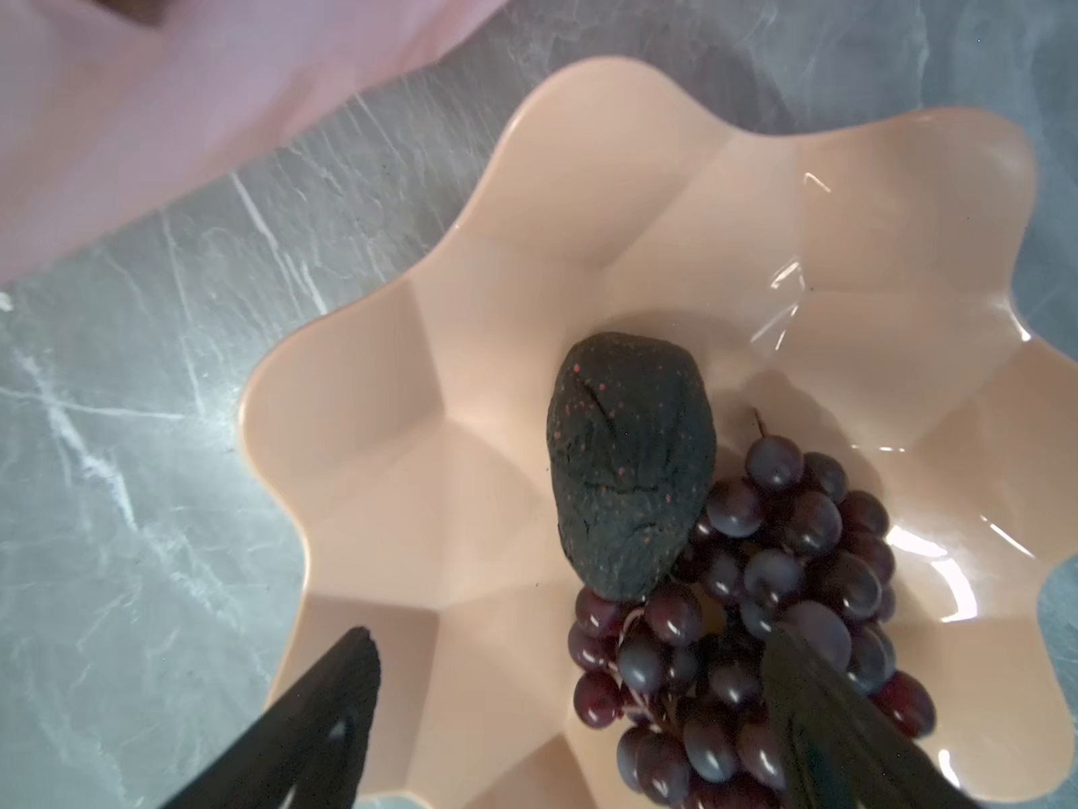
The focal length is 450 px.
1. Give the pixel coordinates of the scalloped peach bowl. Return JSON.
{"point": [856, 245]}
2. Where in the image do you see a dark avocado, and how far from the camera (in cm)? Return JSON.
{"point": [625, 462], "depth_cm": 12.5}
